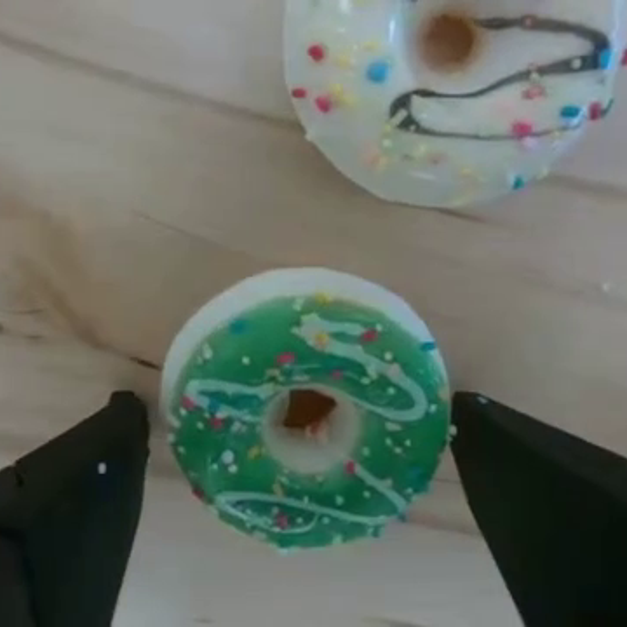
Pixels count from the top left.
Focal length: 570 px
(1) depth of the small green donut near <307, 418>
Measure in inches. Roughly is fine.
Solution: ~4 inches
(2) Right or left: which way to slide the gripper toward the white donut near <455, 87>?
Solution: right
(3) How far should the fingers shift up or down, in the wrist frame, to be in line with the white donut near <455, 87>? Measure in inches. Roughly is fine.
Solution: up: 2 inches
